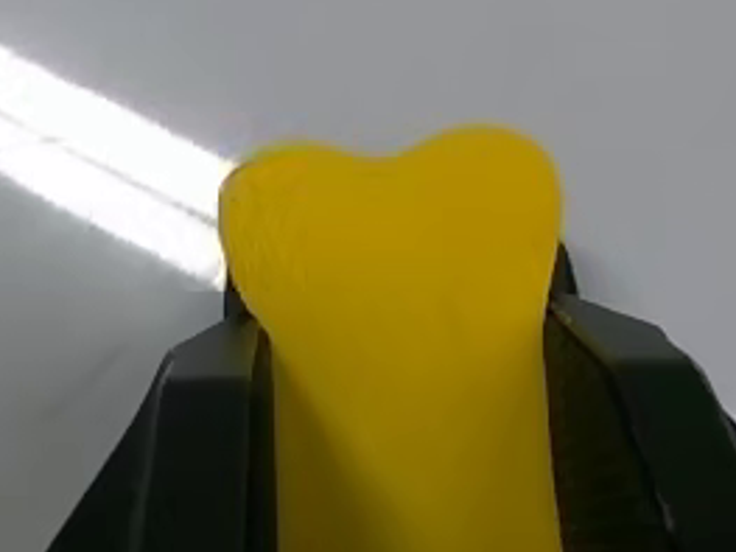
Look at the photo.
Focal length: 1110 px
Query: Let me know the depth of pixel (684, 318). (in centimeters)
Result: ~11.8 centimeters
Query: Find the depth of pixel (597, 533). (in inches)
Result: ~3.2 inches
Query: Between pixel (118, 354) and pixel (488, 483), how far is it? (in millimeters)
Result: ~49 millimeters
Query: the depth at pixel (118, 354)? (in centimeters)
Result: ~12.4 centimeters
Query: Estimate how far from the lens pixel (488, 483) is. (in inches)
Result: ~3.7 inches
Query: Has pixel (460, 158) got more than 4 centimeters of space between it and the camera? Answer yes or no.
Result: Yes
